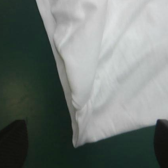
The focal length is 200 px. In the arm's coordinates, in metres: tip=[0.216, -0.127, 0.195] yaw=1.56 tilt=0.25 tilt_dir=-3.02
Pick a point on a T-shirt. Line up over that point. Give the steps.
T-shirt: at (135, 67)
Going straight down, the gripper lands at: (94, 99)
Offset right in the image ≈ 0.048 m
Offset up in the image ≈ 0.034 m
Image right, in the arm's axes = (cos(yaw), sin(yaw)) = (cos(1.56), sin(1.56)) = (0.011, 1.000)
Image up, in the arm's axes = (-sin(yaw), cos(yaw)) = (-1.000, 0.011)
Move = offset right · image right + offset up · image up = 0.048 · (0.011, 1.000) + 0.034 · (-1.000, 0.011) = (-0.033, 0.048) m
New position = tip + move = (0.216, -0.127) + (-0.033, 0.048) = (0.183, -0.079) m
Length of the move = √((-0.033)² + 0.048²) = 0.058 m
Already lined up (within 0.02 m)? 0.058 ≥ 0.02, so no
